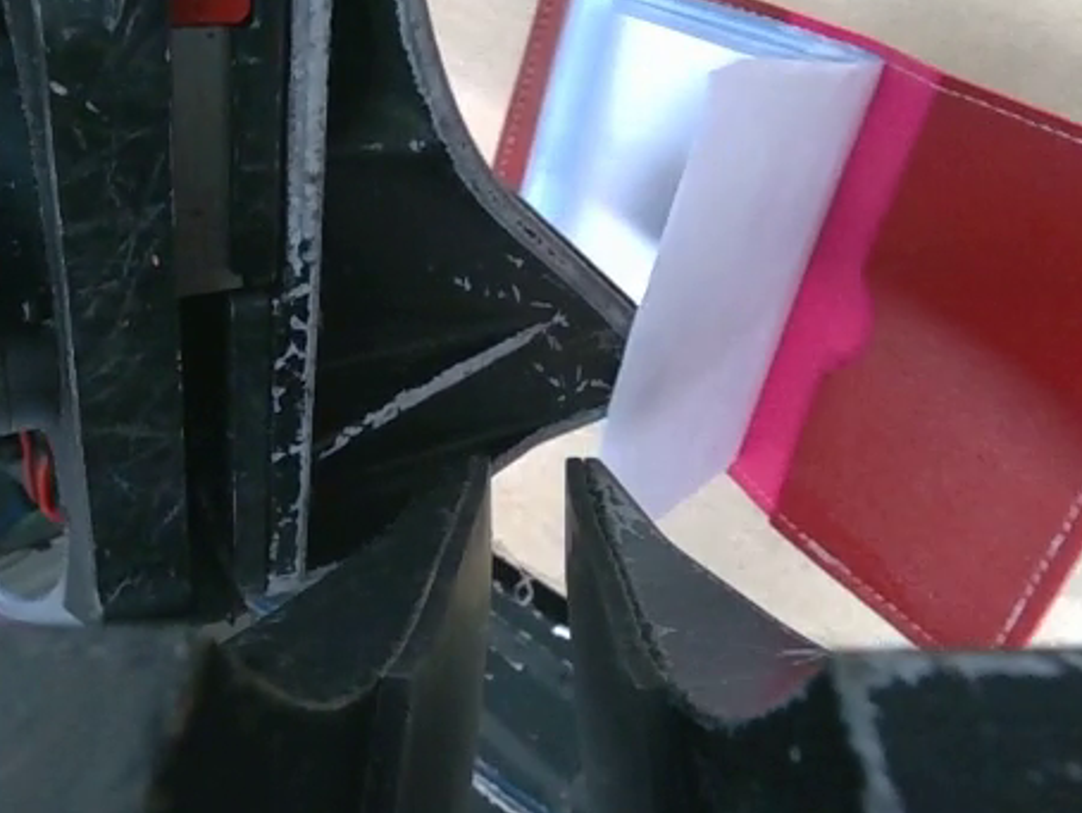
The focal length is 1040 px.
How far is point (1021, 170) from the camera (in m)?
0.183
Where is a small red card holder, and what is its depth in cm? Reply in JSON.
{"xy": [1033, 246], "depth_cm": 18.2}
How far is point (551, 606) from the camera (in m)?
0.290
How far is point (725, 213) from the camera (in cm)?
18.0
